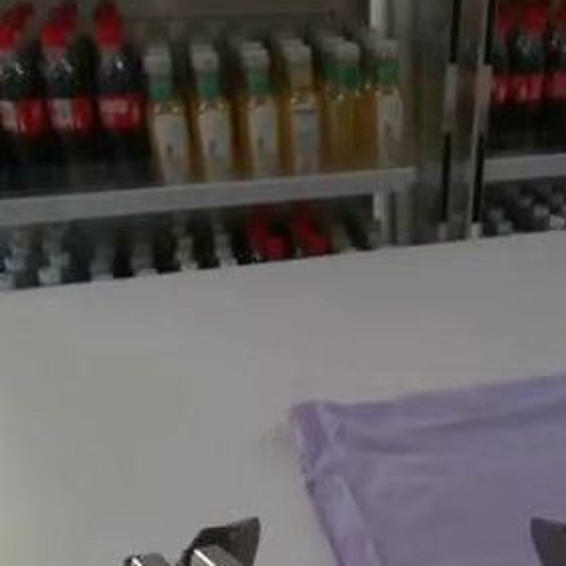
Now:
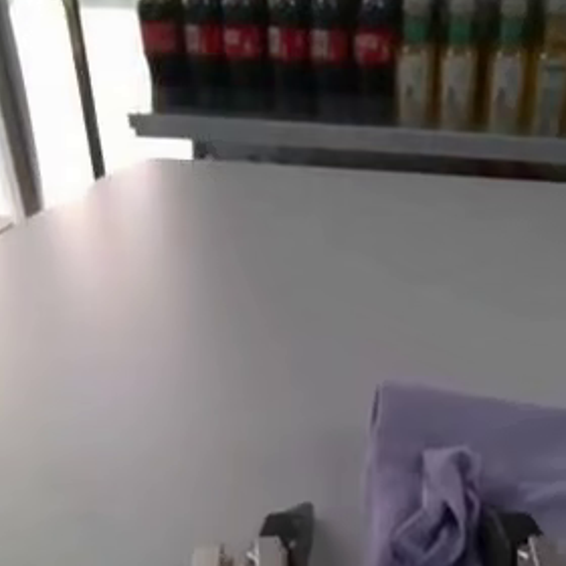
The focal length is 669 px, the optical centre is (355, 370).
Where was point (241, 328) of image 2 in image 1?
[168, 511]
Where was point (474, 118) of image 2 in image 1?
[236, 166]
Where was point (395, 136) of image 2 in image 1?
[162, 195]
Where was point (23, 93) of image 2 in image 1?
out of view
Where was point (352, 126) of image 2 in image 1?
[116, 192]
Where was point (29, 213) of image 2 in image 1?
out of view
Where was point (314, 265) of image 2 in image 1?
[198, 409]
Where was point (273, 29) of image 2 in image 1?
[5, 102]
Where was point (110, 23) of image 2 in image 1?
out of view
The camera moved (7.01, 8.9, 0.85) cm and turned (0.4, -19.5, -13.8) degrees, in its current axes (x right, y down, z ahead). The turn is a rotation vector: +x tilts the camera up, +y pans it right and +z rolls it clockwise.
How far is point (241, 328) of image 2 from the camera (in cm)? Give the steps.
Same point in image 1: (168, 511)
Lens distortion: small
With the camera's turn undone = (168, 511) rotated by (-0.4, 19.5, 13.8) degrees = (371, 490)
Disparity in y = 490 − 328 = 162 px
Pixels from centre = 490 − 370 = 120 px
Depth = (focal length × move down − pixels from centre × move ahead) ÷ disparity = (669 × 8.9 − 120 × 0.85) ÷ 162 = (5954.1 − 102) ÷ 162 = 5852.1 ÷ 162 = 36.1 cm
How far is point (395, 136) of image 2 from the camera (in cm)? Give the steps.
Same point in image 1: (162, 195)
Lens distortion: small
With the camera's turn undone = (162, 195) rotated by (-0.4, 19.5, 13.8) degrees = (438, 192)
Disparity in y = 192 − 136 = 56 px
Pixels from centre = 192 − 370 = -178 px
Depth = (focal length × move down − pixels from centre × move ahead) ÷ disparity = (669 × 8.9 − (-178) × 0.85) ÷ 56 = (5954.1 − (-151.3)) ÷ 56 = 6105.4 ÷ 56 = 109.0 cm
